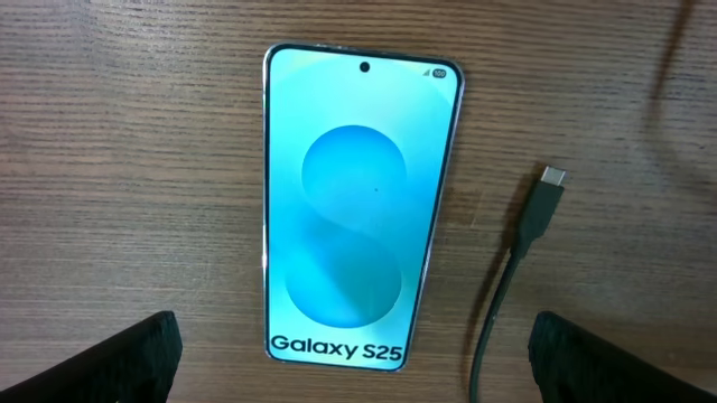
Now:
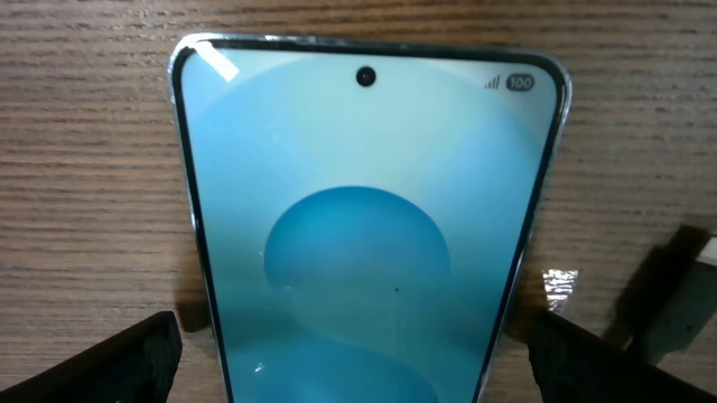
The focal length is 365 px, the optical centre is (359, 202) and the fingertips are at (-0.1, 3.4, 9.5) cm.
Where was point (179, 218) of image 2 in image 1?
[250, 147]
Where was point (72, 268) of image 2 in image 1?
[176, 179]
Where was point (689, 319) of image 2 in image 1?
[540, 215]
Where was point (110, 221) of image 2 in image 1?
[207, 147]
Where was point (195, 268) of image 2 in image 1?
[255, 180]
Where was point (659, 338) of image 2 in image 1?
[526, 231]
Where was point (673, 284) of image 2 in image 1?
[530, 194]
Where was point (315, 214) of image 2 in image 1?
[333, 143]
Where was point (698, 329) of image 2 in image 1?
[547, 222]
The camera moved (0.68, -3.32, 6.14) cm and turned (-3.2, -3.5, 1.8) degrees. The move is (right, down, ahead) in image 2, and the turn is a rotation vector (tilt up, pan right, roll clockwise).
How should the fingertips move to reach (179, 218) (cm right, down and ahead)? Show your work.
In image 1: (250, 147)
Lens distortion: small
Without the rotation = (250, 147) rotated by (3.2, 3.5, -1.8) degrees = (271, 130)
Shift in x = 271 - 179 = 92 px
Pixels from centre = 271 - 359 = -88 px
Depth = (focal length × move right - pixels from centre × move ahead) / shift = (365 × 0.68 - (-88) × 6.14) / 92 = (248.2 - (-540.32)) / 92 = 788.52 / 92 = 8.6 cm
Right of the camera = (x - centre x) × depth / focal length = (179 - 359) × 8.6 / 365 = -4.2 cm
Down from the camera = (y - centre y) × depth / focal length = (218 - 202) × 8.6 / 365 = 0.4 cm
From the fingertips = (right, down, depth) - fingertips = (-4.2, 0.4, 8.6) - (-0.1, 3.4, 9.5) = (-4.1, -3.0, -0.9) cm
Would the fingertips close on that exact spot? no
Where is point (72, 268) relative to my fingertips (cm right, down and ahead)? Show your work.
In image 1: (176, 179)
Lens distortion: small
Without the rotation = (176, 179) rotated by (3.2, 3.5, -1.8) degrees = (201, 165)
Shift in x = 201 - 72 = 129 px
Pixels from centre = 201 - 359 = -158 px
Depth = (focal length × move right - pixels from centre × move ahead) / shift = (365 × 0.68 - (-158) × 6.14) / 129 = (248.2 - (-970.12)) / 129 = 1218.32 / 129 = 9.4 cm
Right of the camera ≈ -7.6 cm
Down from the camera ≈ 1.7 cm
From the fingertips = (right, down, depth) - fingertips = (-7.6, 1.7, 9.4) - (-0.1, 3.4, 9.5) = (-7.5, -1.7, -0.1) cm
Would the fingertips close on that exact spot? no
